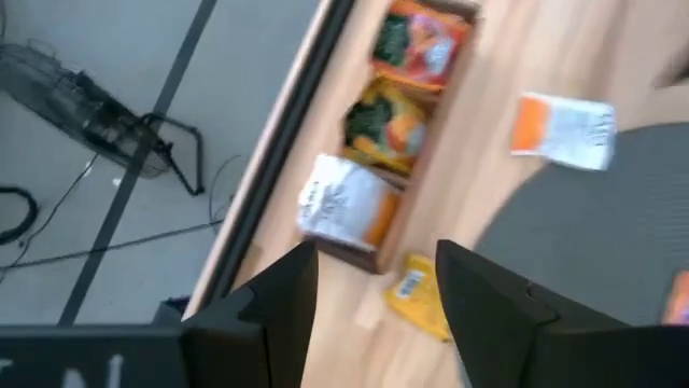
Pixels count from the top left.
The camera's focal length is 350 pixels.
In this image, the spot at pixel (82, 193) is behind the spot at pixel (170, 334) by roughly 1.420 m.
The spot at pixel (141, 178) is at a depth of 1.397 m.
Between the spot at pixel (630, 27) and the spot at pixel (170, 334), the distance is 0.427 m.
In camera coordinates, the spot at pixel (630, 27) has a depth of 0.314 m.
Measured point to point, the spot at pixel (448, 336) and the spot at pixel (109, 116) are 1.207 m apart.
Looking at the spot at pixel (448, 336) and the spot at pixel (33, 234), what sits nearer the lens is the spot at pixel (448, 336).
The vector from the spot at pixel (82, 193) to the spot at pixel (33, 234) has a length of 0.293 m.
